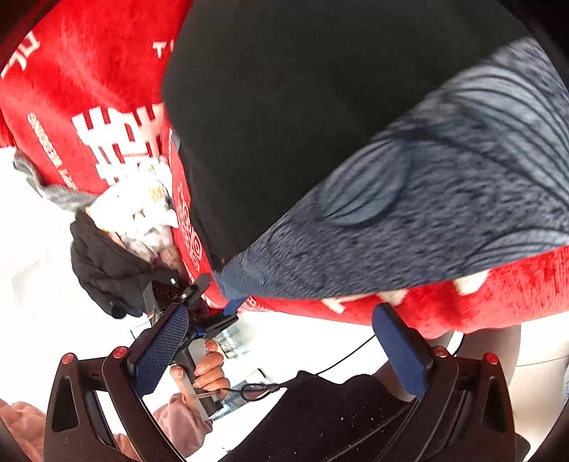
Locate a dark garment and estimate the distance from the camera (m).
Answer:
(103, 270), 0.648 m

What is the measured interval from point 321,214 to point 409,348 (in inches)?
2.65

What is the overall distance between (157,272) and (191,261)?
237mm

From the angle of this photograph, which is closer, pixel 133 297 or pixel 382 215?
pixel 382 215

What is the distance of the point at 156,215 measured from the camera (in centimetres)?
60.8

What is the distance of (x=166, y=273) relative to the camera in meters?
0.747

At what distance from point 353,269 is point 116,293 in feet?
2.930

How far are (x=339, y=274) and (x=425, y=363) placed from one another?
58mm

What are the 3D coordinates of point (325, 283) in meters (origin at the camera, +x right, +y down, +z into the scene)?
(0.024, 0.022, 0.113)

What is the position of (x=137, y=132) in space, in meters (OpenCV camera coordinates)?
(-0.381, -0.292, 0.440)

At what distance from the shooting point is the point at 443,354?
0.062m

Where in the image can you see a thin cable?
(340, 360)

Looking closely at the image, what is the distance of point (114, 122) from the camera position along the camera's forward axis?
1.211 ft

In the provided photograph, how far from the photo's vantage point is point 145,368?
64 mm

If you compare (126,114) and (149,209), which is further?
(149,209)

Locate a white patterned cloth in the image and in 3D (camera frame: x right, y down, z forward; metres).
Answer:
(142, 210), at (-0.437, -0.099, 0.594)

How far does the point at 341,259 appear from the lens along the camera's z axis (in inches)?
3.68

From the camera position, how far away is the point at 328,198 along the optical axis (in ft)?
0.261

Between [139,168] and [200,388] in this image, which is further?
[139,168]

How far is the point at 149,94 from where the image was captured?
0.354 meters
